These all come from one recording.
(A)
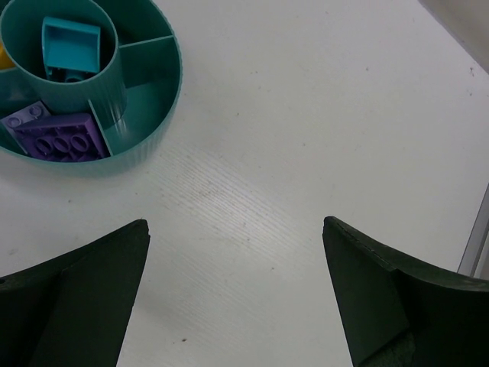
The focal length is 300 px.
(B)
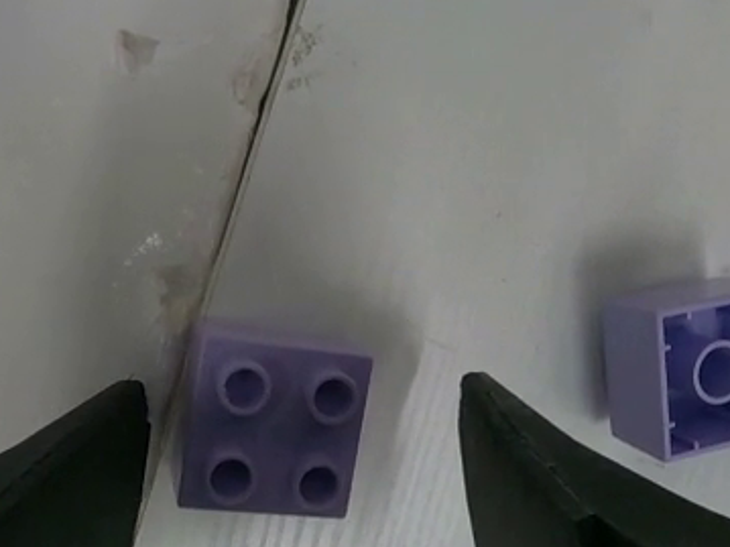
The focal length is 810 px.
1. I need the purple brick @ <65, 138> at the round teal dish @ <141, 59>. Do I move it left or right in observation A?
right
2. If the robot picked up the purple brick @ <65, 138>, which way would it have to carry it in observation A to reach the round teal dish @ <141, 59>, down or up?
up
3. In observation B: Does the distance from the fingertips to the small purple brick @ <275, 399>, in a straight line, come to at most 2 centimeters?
yes
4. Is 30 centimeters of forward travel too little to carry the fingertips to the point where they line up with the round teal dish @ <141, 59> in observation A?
no
